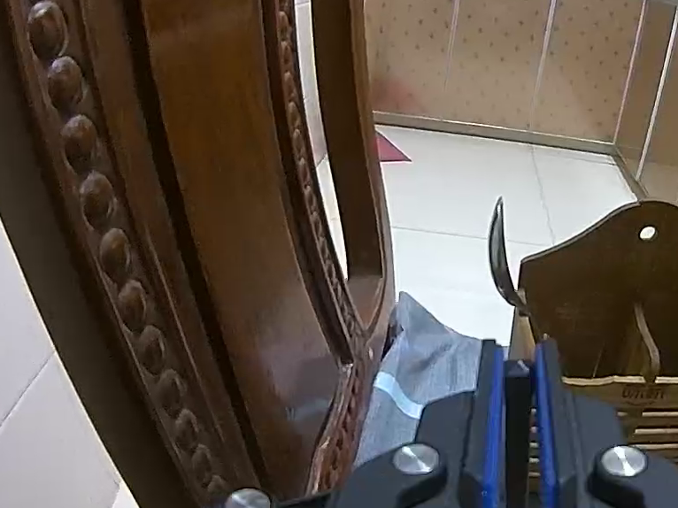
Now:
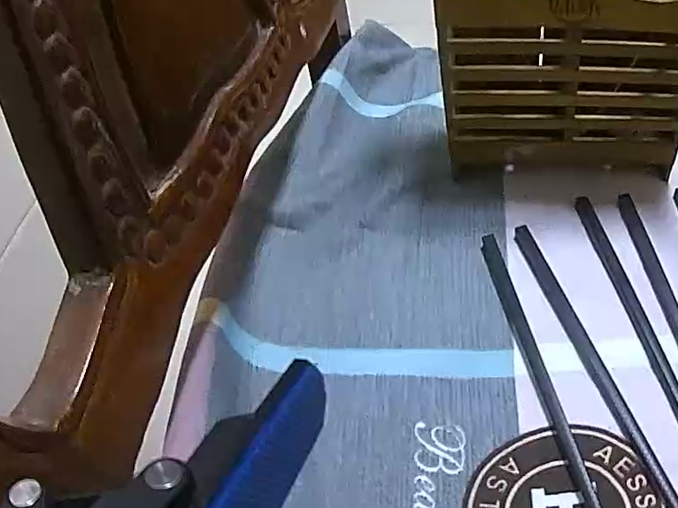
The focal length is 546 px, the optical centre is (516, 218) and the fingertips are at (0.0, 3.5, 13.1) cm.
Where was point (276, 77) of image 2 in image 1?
[353, 411]
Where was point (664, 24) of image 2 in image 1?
out of view
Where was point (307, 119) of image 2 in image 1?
[365, 428]
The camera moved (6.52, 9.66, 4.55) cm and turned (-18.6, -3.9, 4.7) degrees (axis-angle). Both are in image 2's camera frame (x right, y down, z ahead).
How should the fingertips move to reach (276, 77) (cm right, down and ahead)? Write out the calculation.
Match in image 1: (353, 411)
Lens distortion: too large to triangulate
Estimated depth ≈ 27.4 cm
Right of the camera ≈ -13.3 cm
Down from the camera ≈ -7.8 cm
From the fingertips = (right, down, depth) - fingertips = (-13.3, -7.8, 27.4) - (0.0, 3.5, 13.1) = (-13.3, -11.3, 14.3) cm
Would closing now pinch that exact spot? no
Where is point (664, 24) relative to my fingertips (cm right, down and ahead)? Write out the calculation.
Match in image 1: out of view, so can't triangulate
Estimated depth ≈ 25.4 cm
Right of the camera ≈ 7.4 cm
Down from the camera ≈ -9.7 cm
From the fingertips = (right, down, depth) - fingertips = (7.4, -9.7, 25.4) - (0.0, 3.5, 13.1) = (7.4, -13.2, 12.3) cm
Would closing now pinch that exact spot? no
